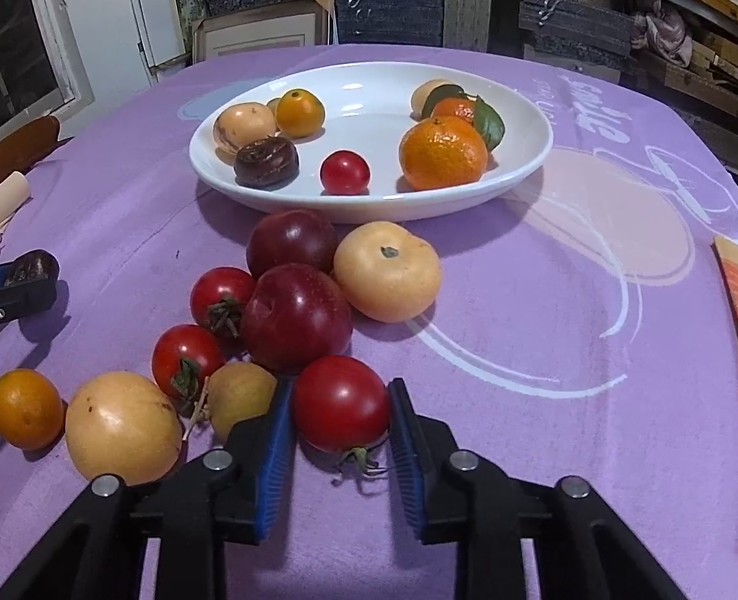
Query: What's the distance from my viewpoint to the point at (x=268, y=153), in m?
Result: 0.21
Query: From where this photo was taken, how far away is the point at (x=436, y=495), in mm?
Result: 70
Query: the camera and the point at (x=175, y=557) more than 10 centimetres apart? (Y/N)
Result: N
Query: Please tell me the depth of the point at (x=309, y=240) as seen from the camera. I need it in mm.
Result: 148
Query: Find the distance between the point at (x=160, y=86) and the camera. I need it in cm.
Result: 53
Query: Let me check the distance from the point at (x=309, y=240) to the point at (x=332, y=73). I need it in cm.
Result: 26
